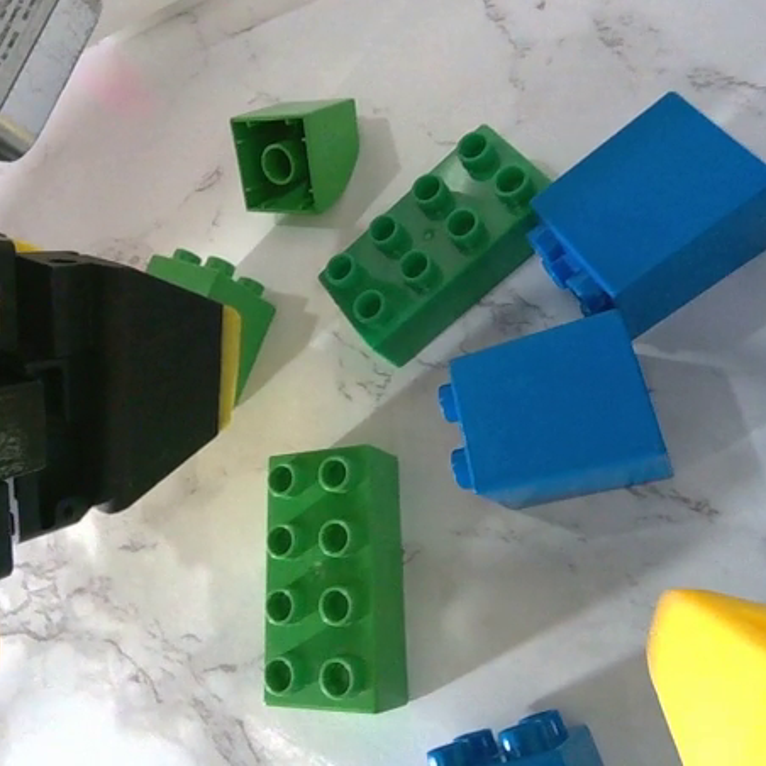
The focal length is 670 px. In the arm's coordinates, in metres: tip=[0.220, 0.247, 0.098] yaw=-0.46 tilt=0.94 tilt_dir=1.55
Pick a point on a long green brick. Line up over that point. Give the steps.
Long green brick: pixel (210, 282)
Where the gripper would land: (500, 628)
Offset right in the image ~ -0.067 m
Offset up in the image ~ 0.095 m
Image right, in the arm's axes = (cos(yaw), sin(yaw)) = (cos(-0.46), sin(-0.46)) = (0.896, -0.444)
Image up, in the arm's axes = (-sin(yaw), cos(yaw)) = (0.444, 0.896)
Move = offset right * image right + offset up * image up = -0.067 * (0.896, -0.444) + 0.095 * (0.444, 0.896) = (-0.018, 0.115) m
Goal = tip + move = (0.220, 0.247) + (-0.018, 0.115) = (0.202, 0.362) m
Length of the move = sqrt((-0.018)**2 + 0.115**2) = 0.116 m
Lined up before the move (within 0.02 m)? 0.116 >= 0.02, so no
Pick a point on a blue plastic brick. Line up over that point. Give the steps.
Blue plastic brick: pixel (666, 207)
Where the gripper would land: (500, 628)
Offset right in the image ~ 0.054 m
Offset up in the image ~ 0.081 m
Image right, in the arm's axes = (cos(yaw), sin(yaw)) = (cos(-0.46), sin(-0.46)) = (0.896, -0.444)
Image up, in the arm's axes = (-sin(yaw), cos(yaw)) = (0.444, 0.896)
Move = offset right * image right + offset up * image up = 0.054 * (0.896, -0.444) + 0.081 * (0.444, 0.896) = (0.084, 0.049) m
Goal = tip + move = (0.220, 0.247) + (0.084, 0.049) = (0.304, 0.296) m
Length of the move = sqrt(0.084**2 + 0.049**2) = 0.097 m
Lined up before the move (within 0.02 m)? 0.097 >= 0.02, so no
